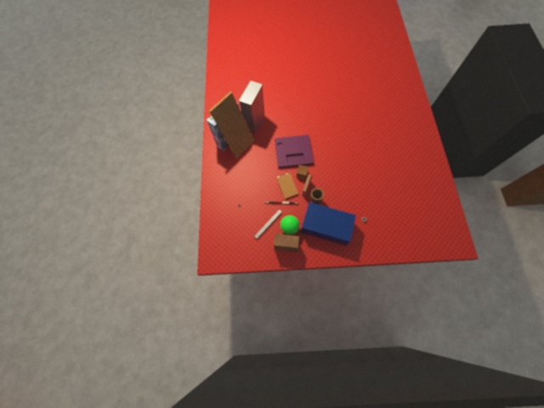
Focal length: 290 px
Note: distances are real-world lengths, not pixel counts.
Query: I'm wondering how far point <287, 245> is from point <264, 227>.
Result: Approx. 13.2 cm.
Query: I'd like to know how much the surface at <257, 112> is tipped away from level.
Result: Approx. 90°.
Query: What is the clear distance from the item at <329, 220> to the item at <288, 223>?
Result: Approx. 0.9 cm.
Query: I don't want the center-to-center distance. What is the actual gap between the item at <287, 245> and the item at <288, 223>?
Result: Approx. 1.4 cm.
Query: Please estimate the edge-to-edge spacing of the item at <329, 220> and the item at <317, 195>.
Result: Approx. 1.8 cm.
